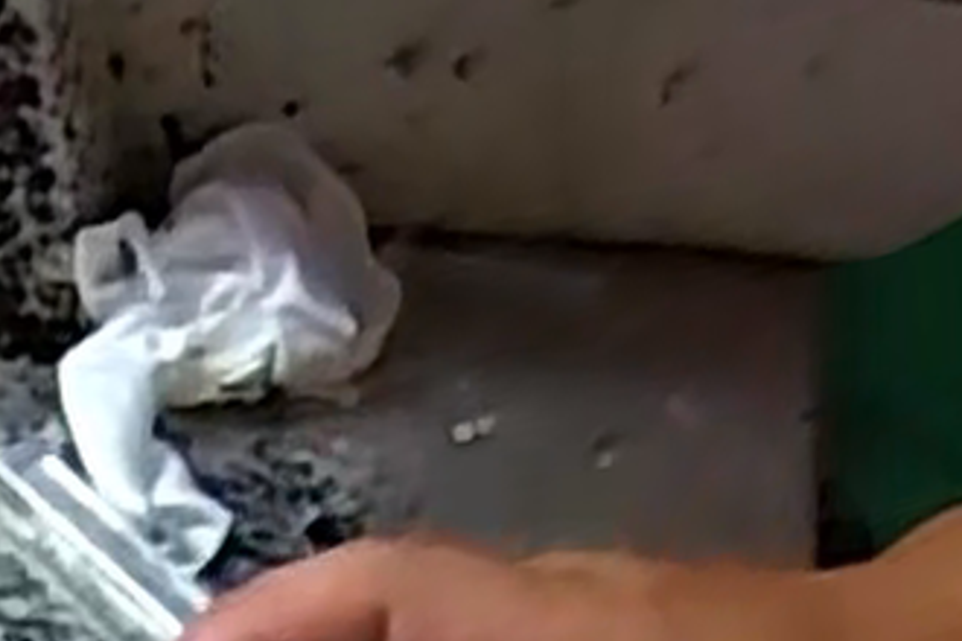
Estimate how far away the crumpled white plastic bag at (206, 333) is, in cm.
48.5
